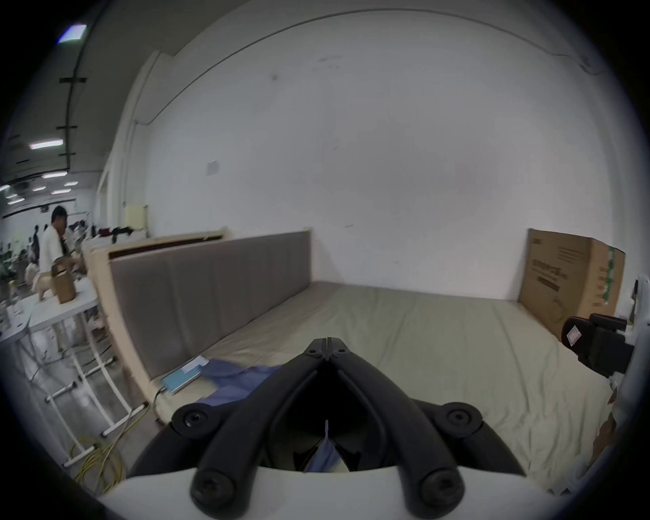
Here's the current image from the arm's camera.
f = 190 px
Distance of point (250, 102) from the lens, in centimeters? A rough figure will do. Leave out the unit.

130

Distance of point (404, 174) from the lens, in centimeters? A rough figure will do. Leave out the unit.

104

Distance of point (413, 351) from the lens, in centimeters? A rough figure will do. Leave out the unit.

56

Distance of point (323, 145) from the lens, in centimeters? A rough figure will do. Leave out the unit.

118

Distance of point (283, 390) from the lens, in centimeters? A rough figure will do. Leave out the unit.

6

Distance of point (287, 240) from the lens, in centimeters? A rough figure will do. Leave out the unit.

101

